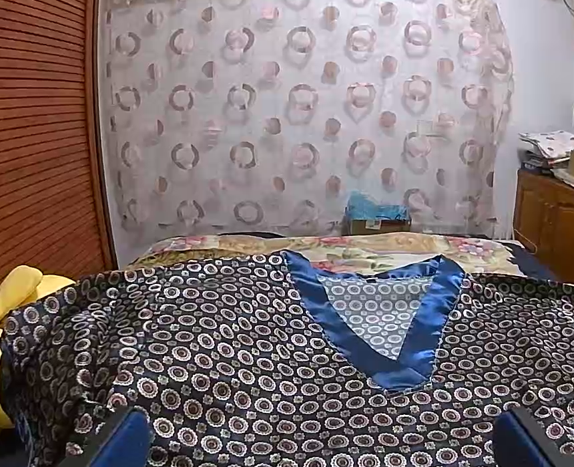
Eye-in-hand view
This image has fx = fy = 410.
### Which is nearer in depth, the point at column 131, row 312 or the point at column 15, row 373?
The point at column 15, row 373

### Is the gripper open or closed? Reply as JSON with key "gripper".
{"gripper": "open"}

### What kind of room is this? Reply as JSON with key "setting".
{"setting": "bedroom"}

### Tell me if the patterned curtain seen at column 305, row 101 is farther away than the point at column 336, row 256.
Yes

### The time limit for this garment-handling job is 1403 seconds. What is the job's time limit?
The time limit is 1403 seconds.

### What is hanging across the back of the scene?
A curtain with circle patterns

